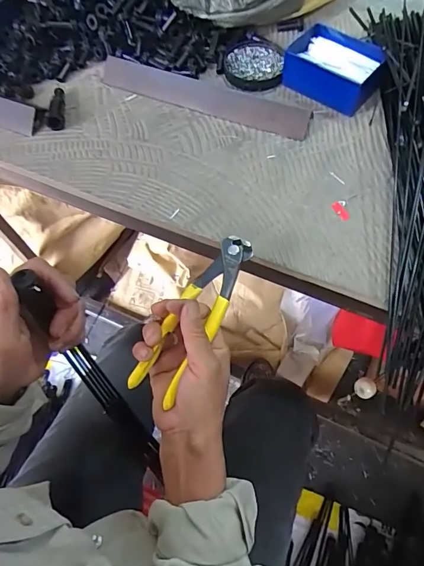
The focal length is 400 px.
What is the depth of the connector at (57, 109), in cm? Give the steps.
Edges: (55, 88), (55, 130)
Real size: about 5.5 cm
Size in the image = 130 - 88 = 42 px
Distance from the camera = focal length * real size / size in the image = 400 * 5.5 / 42 = 52.4 cm
